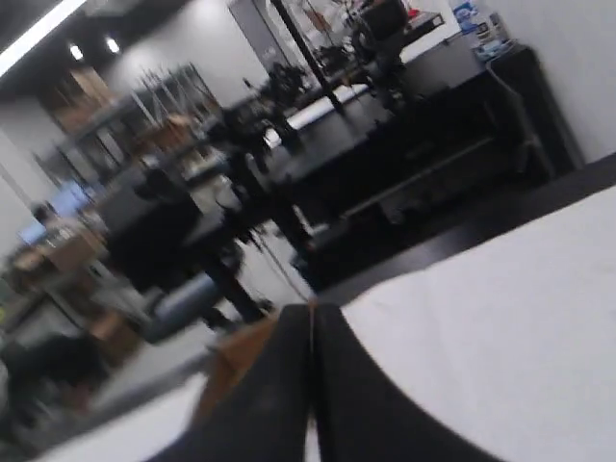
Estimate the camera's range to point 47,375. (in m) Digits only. 2.51
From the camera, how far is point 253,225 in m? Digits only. 1.76
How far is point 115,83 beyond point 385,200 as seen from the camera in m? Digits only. 2.98
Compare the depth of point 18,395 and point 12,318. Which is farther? point 12,318
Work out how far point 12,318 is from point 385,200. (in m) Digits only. 3.02
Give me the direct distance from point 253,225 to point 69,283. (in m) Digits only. 2.59
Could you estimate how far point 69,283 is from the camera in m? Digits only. 3.69
